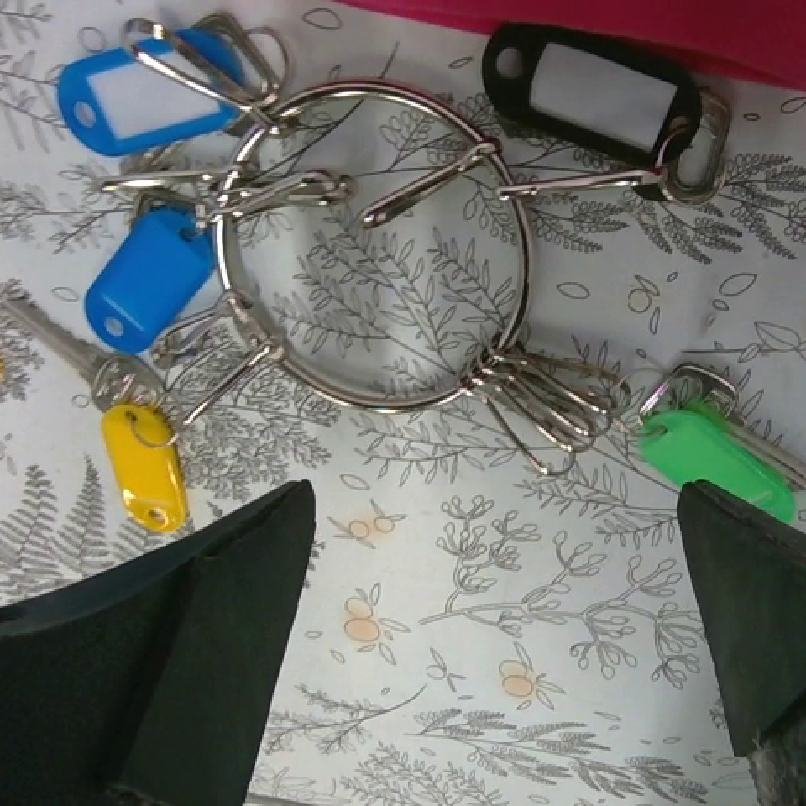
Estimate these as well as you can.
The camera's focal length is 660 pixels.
Side of the yellow key at (x=146, y=469) the gripper is on (as seen in the image): right
the way the blue key at (x=162, y=264) has to move sideways to be horizontally centred in the shot: right.
The yellow key at (x=146, y=469) is the target; the vertical direction the blue key at (x=162, y=264) needs to travel in the image is down.
